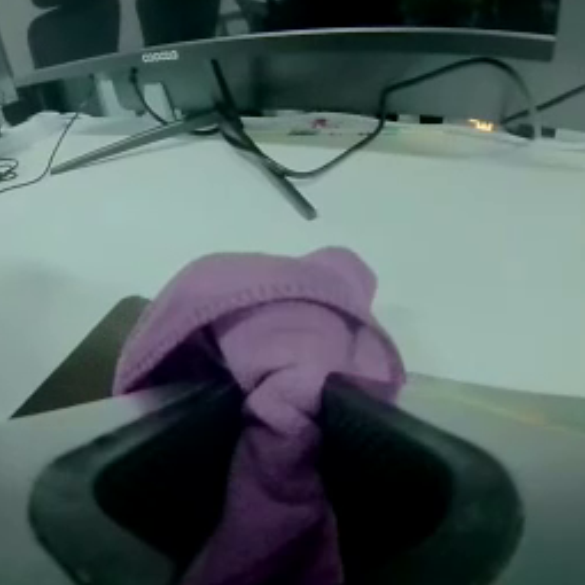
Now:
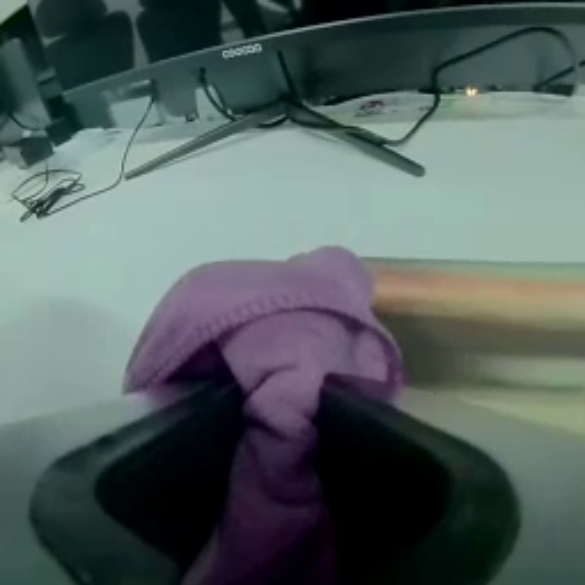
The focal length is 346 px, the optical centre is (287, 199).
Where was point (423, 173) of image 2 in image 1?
[315, 214]
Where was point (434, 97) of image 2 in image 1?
[379, 123]
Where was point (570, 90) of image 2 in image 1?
[532, 133]
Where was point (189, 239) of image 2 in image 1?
[61, 254]
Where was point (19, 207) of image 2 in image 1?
out of view
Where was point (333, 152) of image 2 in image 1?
[242, 175]
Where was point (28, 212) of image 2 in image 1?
out of view
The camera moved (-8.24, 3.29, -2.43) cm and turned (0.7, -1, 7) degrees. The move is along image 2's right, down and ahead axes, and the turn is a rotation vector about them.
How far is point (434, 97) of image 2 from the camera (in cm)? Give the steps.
In image 1: (379, 123)
Lens distortion: too large to triangulate
Estimated depth ≈ 39.1 cm
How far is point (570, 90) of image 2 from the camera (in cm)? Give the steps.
In image 1: (532, 133)
Lens distortion: too large to triangulate
Estimated depth ≈ 34.1 cm
